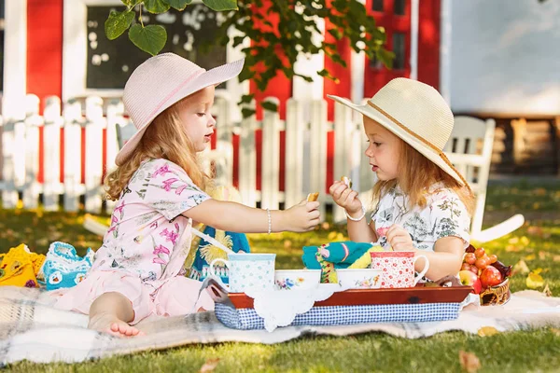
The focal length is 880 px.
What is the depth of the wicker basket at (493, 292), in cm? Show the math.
Edge pixels: (480, 303), (510, 289)
Actual size ≈ 14.9 cm
Size in the image = √((510 - 480)² + (303 - 289)²) = 33 px
Distance from the camera = focal length × actual size / size in the image = 880 × 14.9 / 33 = 397.3 cm
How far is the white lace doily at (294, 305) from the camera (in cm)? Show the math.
Edge pixels: (253, 300), (342, 290)
Actual size ≈ 33.5 cm
Size in the image = √((342 - 253)² + (300 - 290)²) = 90 px
Distance from the camera = focal length × actual size / size in the image = 880 × 33.5 / 90 = 327.6 cm
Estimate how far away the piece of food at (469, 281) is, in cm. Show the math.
Edge pixels: (459, 272), (481, 291)
Actual size ≈ 13.2 cm
Size in the image = √((481 - 459)² + (291 - 272)²) = 29 px
Distance from the camera = focal length × actual size / size in the image = 880 × 13.2 / 29 = 400.6 cm
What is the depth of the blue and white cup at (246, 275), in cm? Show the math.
Edge pixels: (209, 271), (274, 272)
Actual size ≈ 24.6 cm
Size in the image = √((274 - 209)² + (272 - 271)²) = 65 px
Distance from the camera = focal length × actual size / size in the image = 880 × 24.6 / 65 = 333.0 cm
